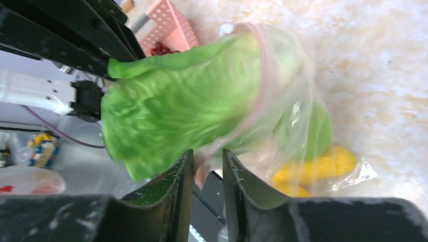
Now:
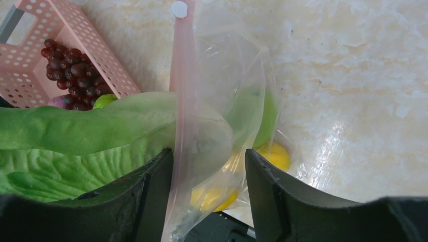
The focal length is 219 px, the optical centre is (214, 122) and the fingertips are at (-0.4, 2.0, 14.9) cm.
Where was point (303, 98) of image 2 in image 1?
[390, 129]
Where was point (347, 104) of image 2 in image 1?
out of view
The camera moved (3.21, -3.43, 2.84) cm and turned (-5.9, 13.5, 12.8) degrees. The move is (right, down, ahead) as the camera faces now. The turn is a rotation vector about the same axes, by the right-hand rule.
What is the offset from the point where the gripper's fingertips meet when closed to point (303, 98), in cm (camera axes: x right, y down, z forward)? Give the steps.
Same point in image 1: (390, 129)
Lens distortion: small
Without the rotation = (390, 129) rotated by (5.9, -13.5, -12.8) degrees = (314, 78)
Parallax in y = 78 - 98 = -20 px
Pixels from centre = 78 - 122 = -44 px
Depth = (focal length * move down - pixels from centre * move ahead) / parallax = (219 * (-3.43) - (-44) * 2.84) / (-20) = (-751.17 - (-124.96)) / (-20) = -626.21 / (-20) = 31.3 cm
Right of the camera ~ 12.9 cm
Down from the camera ~ -3.5 cm
From the fingertips = (right, down, depth) - fingertips = (12.9, -3.5, 31.3) - (-0.4, 2.0, 14.9) = (13.3, -5.5, 16.4) cm
Between the fingers? no
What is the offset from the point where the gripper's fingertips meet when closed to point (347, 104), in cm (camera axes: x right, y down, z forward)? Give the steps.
Same point in image 1: out of view, so can't triangulate
Estimated depth ~ 29.8 cm
Right of the camera ~ 18.4 cm
Down from the camera ~ -2.5 cm
From the fingertips = (right, down, depth) - fingertips = (18.4, -2.5, 29.8) - (-0.4, 2.0, 14.9) = (18.8, -4.5, 14.9) cm
Between the fingers? no
